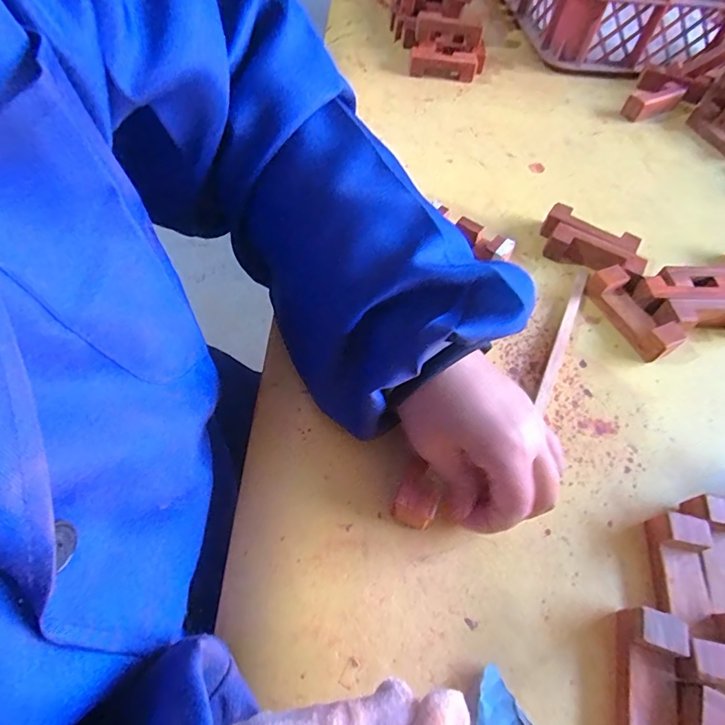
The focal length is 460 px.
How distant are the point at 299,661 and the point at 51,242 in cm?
21.2

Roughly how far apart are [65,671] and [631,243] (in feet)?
1.454

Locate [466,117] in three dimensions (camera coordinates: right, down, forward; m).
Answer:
(0.114, -0.269, 0.500)

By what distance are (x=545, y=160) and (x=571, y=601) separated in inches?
16.11

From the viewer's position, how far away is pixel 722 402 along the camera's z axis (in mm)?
326

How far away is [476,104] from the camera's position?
0.518 meters

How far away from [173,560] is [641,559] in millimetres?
256

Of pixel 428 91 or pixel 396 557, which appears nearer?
pixel 396 557

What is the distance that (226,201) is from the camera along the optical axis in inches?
11.85

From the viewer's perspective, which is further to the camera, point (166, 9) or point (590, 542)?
point (590, 542)

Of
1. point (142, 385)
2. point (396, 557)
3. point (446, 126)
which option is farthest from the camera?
point (446, 126)

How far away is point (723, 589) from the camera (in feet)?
0.801

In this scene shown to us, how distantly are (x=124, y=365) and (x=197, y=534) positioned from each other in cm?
11.3

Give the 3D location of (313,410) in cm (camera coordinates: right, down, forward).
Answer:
(-3.2, 3.2, 29.7)

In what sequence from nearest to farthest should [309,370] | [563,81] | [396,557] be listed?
[396,557]
[309,370]
[563,81]

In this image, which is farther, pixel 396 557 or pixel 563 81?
pixel 563 81

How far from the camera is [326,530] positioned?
0.840 ft

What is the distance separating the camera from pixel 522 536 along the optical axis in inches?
10.25

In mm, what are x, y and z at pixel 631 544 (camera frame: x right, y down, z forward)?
(156, 105, 264)

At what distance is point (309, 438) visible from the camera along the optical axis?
28.8 cm

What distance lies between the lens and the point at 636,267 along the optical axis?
0.362m

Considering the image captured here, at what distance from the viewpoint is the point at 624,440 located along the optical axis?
303 mm

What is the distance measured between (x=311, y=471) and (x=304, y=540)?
0.040m
